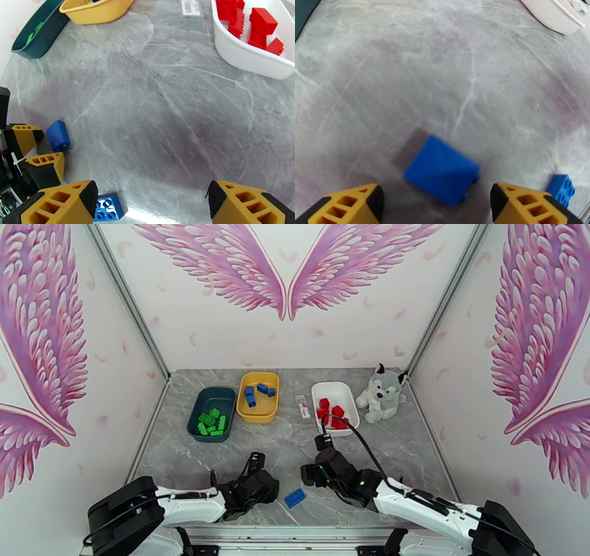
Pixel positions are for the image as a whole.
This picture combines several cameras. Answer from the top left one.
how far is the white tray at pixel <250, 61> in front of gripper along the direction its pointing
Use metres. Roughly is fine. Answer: about 0.11 m
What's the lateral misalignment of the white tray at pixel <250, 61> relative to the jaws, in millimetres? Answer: 121 mm right
